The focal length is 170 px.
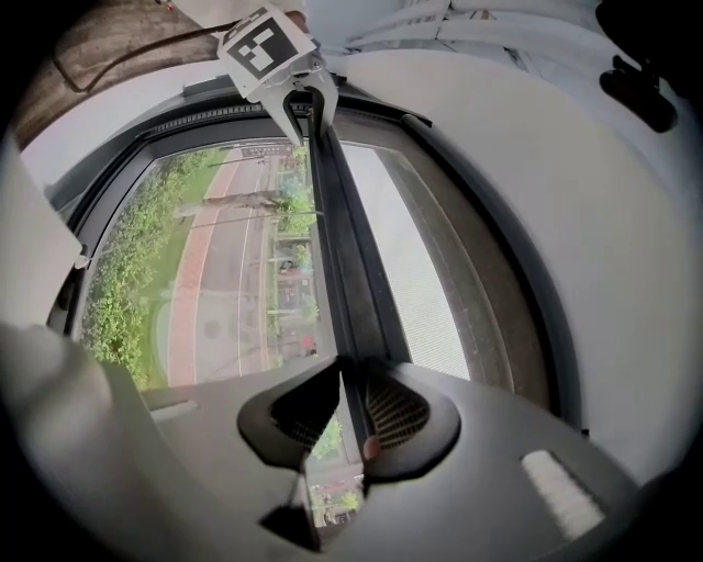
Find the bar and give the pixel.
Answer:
(335,254)

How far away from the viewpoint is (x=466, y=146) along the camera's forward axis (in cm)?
32.6

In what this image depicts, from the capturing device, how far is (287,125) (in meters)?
0.179

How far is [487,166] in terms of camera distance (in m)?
0.292

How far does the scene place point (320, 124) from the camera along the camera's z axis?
0.609 feet

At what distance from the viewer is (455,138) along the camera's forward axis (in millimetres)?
348

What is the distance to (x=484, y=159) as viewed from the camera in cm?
29.2

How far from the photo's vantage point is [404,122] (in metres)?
0.354
